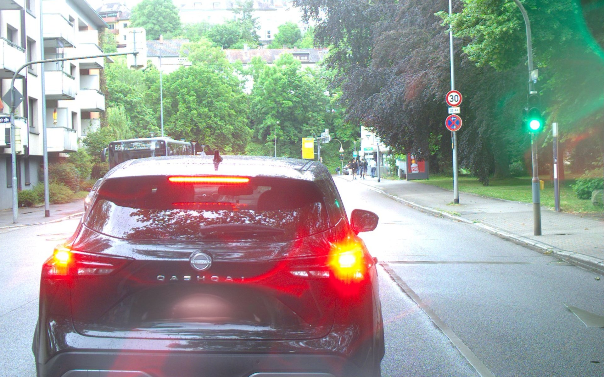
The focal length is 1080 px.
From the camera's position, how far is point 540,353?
360 inches

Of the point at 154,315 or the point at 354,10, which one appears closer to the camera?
the point at 154,315

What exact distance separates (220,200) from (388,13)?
59.5m

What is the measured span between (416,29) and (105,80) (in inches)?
985

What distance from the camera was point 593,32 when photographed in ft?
107

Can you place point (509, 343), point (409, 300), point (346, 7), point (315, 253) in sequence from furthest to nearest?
point (346, 7) > point (409, 300) > point (509, 343) > point (315, 253)

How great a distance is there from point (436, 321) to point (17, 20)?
3715 centimetres

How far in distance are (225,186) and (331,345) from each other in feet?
3.09

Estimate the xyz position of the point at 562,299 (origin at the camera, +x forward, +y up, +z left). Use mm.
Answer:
(12948, -1377, -3159)

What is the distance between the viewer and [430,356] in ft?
29.5

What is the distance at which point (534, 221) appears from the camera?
28.1m

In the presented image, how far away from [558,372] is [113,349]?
14.0ft

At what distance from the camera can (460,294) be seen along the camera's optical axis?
13548 mm

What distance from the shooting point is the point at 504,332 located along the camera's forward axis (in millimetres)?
10281

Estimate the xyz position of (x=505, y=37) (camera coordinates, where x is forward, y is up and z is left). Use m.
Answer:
(31.74, 4.30, -6.04)

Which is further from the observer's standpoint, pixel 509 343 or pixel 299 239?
pixel 509 343

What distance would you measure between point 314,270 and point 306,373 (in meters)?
0.48

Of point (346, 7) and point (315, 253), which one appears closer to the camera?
point (315, 253)

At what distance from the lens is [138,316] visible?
5121mm

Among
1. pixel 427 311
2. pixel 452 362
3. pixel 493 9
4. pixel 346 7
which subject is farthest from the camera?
pixel 346 7

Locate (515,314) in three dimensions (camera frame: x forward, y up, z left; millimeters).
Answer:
(11659, -1396, -2334)

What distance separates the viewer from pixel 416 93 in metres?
51.1

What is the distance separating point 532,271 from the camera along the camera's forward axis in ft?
54.1
